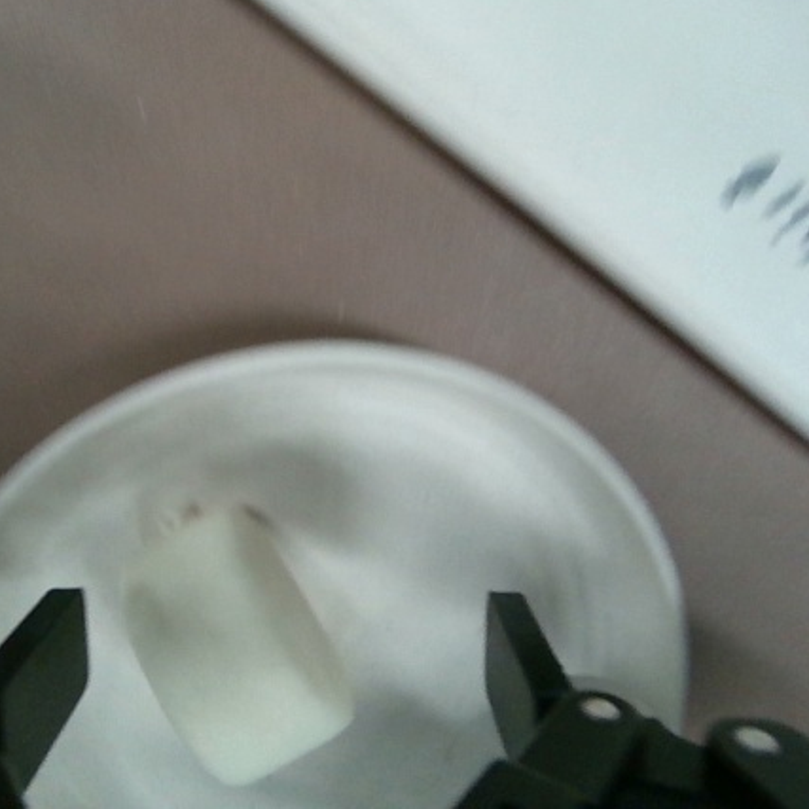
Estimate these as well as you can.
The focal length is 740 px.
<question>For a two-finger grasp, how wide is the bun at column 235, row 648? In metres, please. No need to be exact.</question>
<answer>0.04 metres</answer>
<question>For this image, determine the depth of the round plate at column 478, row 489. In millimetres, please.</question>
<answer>194 millimetres</answer>
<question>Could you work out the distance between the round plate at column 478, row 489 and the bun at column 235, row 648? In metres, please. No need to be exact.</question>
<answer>0.07 metres</answer>
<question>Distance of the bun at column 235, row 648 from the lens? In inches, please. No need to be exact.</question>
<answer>6 inches</answer>
